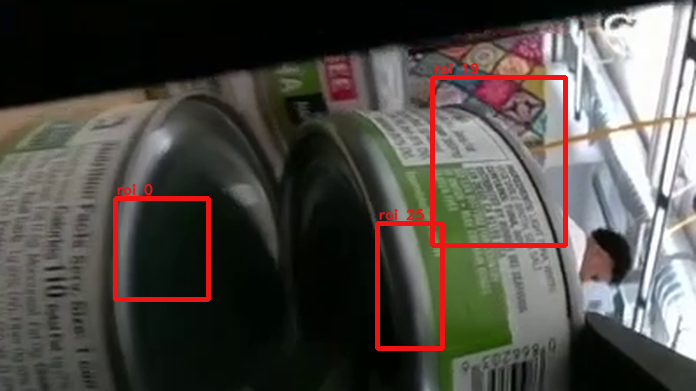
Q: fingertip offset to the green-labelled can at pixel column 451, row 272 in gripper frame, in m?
left: 0.004 / up: 0.020 / back: 0.012
